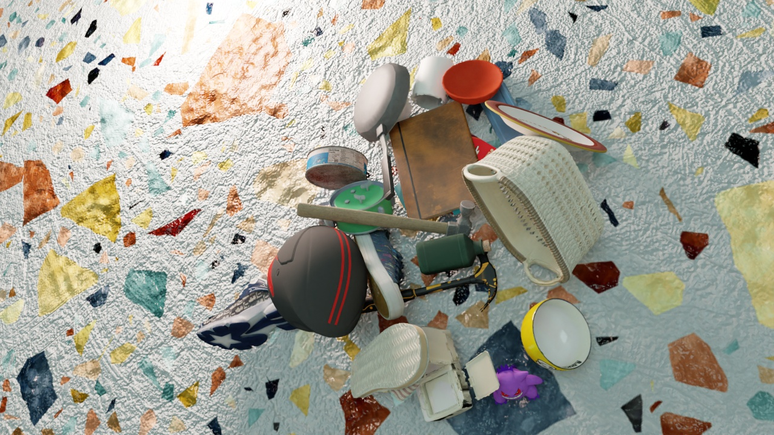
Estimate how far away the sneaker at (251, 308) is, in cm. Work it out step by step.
Edge pixels: (197, 336), (270, 294)
Physical size across the line of sight ≈ 17.5 cm
Apparent size = √((270 - 197)² + (336 - 294)²) = 84 px
Focal length ≈ 550 px
Depth = focal length × physical size / apparent size = 550 × 17.5 / 84 = 114.6 cm
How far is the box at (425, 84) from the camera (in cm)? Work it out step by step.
Edge pixels: (431, 55), (407, 117)
Physical size across the line of sight ≈ 14.3 cm
Apparent size = √((431 - 407)² + (117 - 55)²) = 66 px
Depth = focal length × physical size / apparent size = 550 × 14.3 / 66 = 119.2 cm
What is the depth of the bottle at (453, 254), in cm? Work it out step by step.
Edge pixels: (417, 259), (489, 245)
Physical size across the line of sight ≈ 13.4 cm
Apparent size = √((489 - 417)² + (259 - 245)²) = 73 px
Depth = focal length × physical size / apparent size = 550 × 13.4 / 73 = 101.0 cm
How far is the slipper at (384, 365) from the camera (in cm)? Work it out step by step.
Edge pixels: (351, 363), (428, 363)
Physical size across the line of sight ≈ 13.2 cm
Apparent size = 428 - 351 = 77 px
Depth = focal length × physical size / apparent size = 550 × 13.2 / 77 = 94.3 cm
